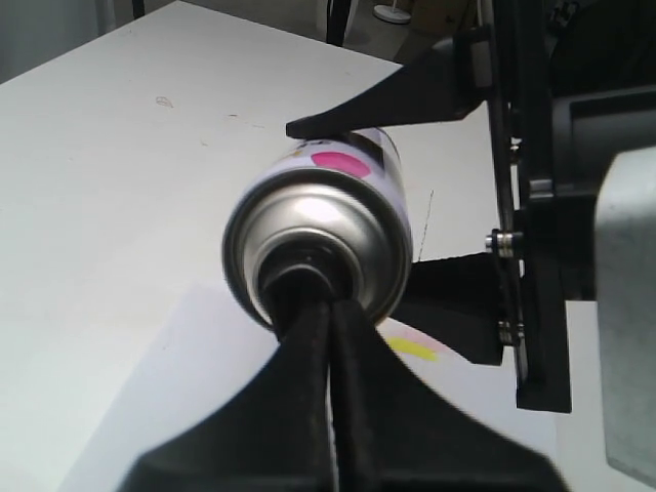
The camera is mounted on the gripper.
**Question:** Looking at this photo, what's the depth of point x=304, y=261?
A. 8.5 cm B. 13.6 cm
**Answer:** B

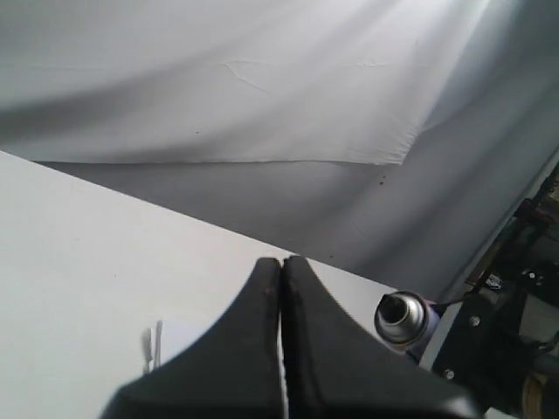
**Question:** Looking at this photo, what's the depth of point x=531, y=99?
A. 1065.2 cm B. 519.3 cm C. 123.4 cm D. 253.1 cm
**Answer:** C

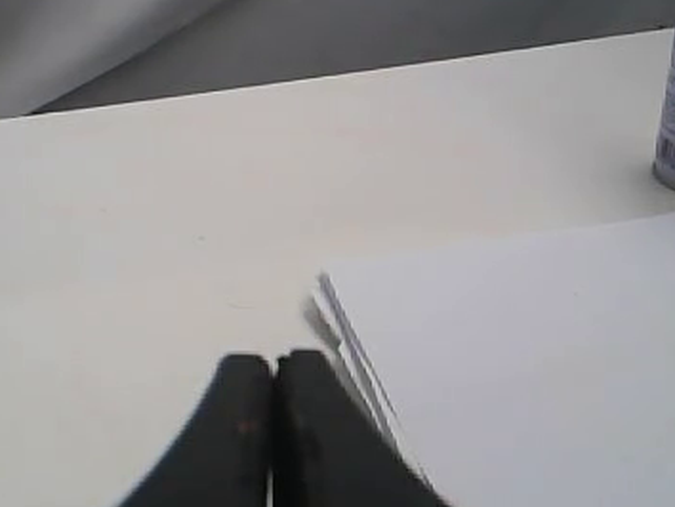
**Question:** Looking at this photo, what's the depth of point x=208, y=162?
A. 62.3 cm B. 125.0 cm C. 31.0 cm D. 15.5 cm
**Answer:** A

